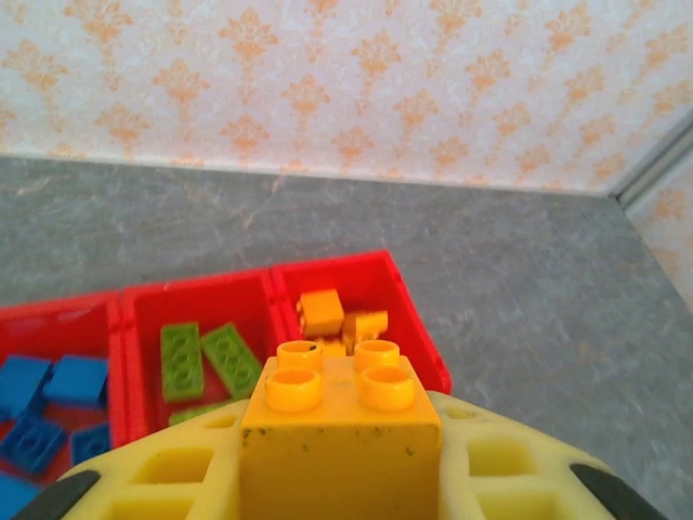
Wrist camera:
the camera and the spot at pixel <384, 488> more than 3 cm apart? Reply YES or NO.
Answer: YES
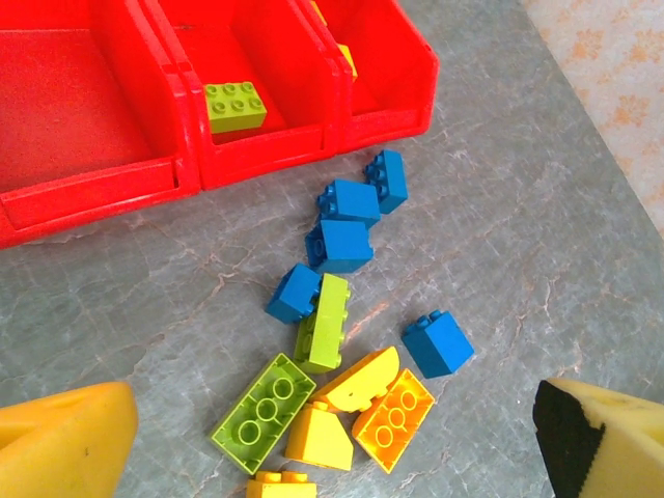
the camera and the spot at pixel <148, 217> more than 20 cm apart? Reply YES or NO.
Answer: YES
